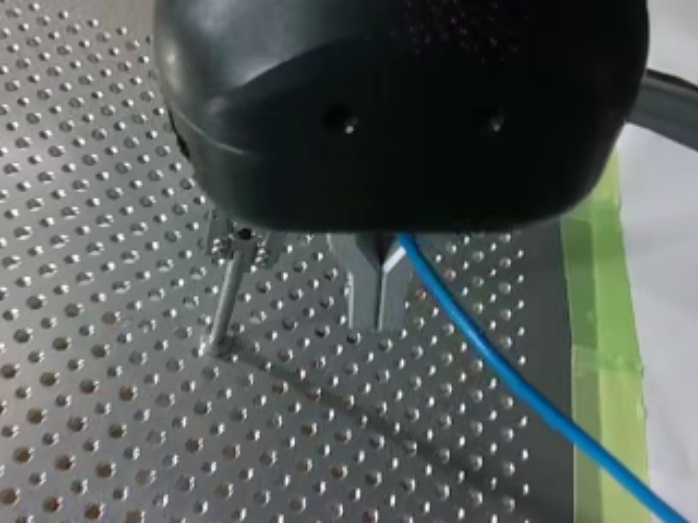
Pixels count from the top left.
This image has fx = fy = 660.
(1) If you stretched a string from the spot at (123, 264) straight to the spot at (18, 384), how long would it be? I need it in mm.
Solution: 86 mm
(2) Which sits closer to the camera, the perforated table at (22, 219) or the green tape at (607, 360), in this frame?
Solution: the perforated table
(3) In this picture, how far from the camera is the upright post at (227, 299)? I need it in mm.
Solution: 324 mm
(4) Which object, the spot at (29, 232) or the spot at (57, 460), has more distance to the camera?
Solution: the spot at (29, 232)
